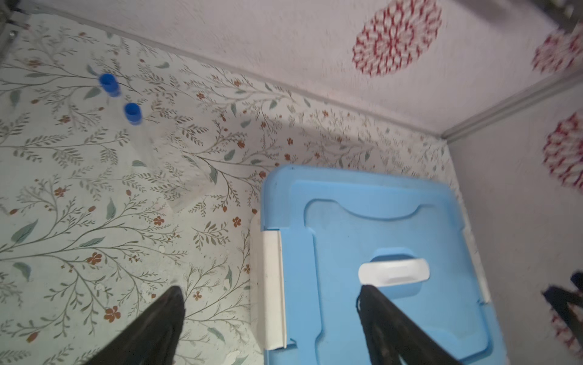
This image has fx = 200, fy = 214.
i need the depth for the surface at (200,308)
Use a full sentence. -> From where the picture was taken, the surface at (200,308) is about 31.7 centimetres away.
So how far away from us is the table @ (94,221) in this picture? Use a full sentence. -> Relative to the camera, the table @ (94,221) sits at a depth of 30.3 centimetres.
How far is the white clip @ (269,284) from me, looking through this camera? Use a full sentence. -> Looking through the camera, the white clip @ (269,284) is about 19.3 centimetres away.
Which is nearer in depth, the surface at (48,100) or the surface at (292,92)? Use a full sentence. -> Of the surface at (48,100) and the surface at (292,92), the camera is closer to the surface at (48,100).
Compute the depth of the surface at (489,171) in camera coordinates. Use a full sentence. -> The camera sees the surface at (489,171) at a depth of 63.9 centimetres.
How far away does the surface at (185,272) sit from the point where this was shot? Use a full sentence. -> From where the picture was taken, the surface at (185,272) is about 32.5 centimetres away.
